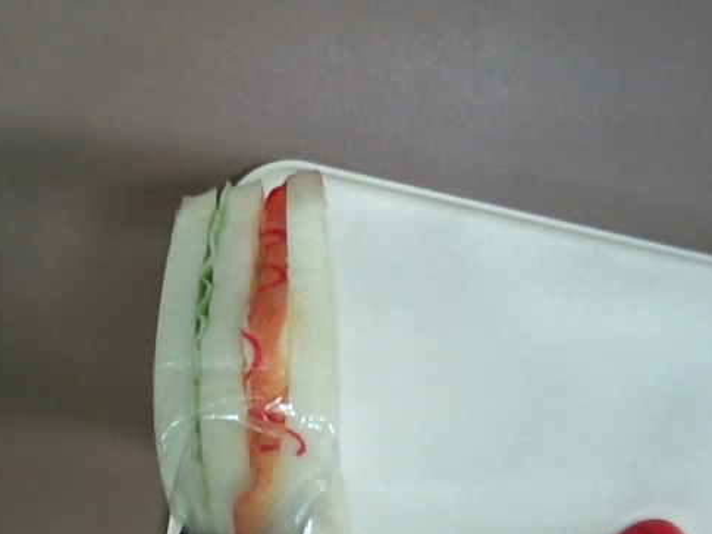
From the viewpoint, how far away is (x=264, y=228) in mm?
150

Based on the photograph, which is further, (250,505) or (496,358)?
(496,358)

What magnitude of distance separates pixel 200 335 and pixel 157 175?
0.168m

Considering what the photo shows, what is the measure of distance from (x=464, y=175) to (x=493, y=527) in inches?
8.65

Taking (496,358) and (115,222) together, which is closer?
(115,222)

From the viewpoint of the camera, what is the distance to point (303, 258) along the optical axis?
146mm

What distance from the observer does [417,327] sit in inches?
12.28

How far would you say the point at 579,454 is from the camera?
13.66 inches

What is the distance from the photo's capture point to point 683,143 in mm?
308

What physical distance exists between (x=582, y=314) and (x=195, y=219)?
24.3cm

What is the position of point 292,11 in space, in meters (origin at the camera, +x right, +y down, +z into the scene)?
(-0.030, -0.118, 0.268)

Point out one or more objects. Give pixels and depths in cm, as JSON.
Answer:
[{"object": "sandwich", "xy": [245, 382], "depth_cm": 12.8}]

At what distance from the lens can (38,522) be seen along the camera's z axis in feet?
1.030

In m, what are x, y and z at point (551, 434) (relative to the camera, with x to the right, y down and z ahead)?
(0.116, 0.101, 0.341)

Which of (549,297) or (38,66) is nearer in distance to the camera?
(38,66)

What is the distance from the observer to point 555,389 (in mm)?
334

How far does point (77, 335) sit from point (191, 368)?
0.194 metres

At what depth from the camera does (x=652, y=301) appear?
328 mm
